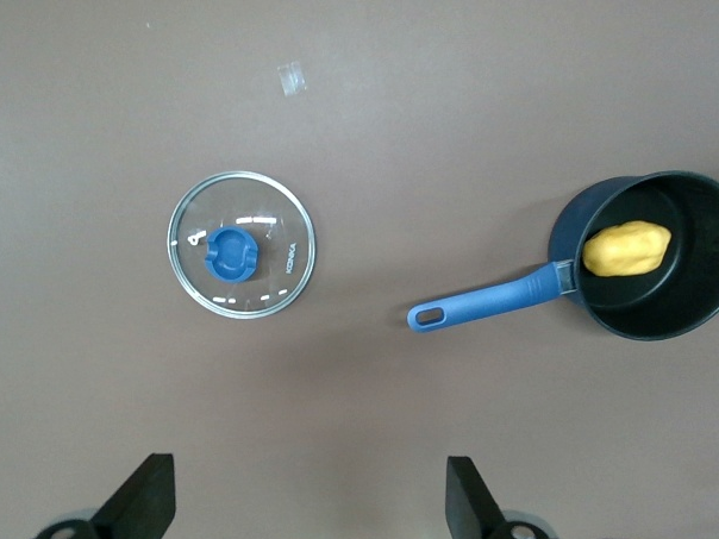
range to the lid near 276,244 from gripper tips = 39.7 cm
